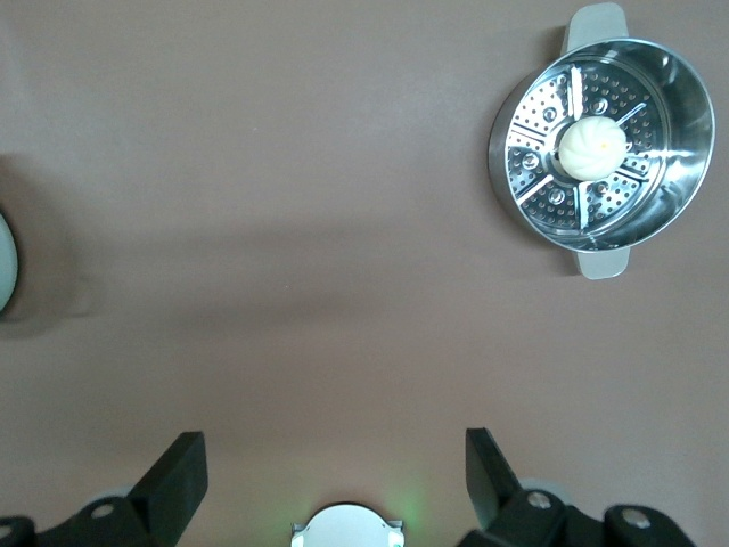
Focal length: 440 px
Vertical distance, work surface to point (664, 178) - 3.1 cm.
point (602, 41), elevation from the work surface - 7.1 cm.
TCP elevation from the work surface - 45.1 cm.
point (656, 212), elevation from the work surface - 4.4 cm.
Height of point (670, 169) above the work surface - 3.5 cm.
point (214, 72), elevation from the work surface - 0.0 cm.
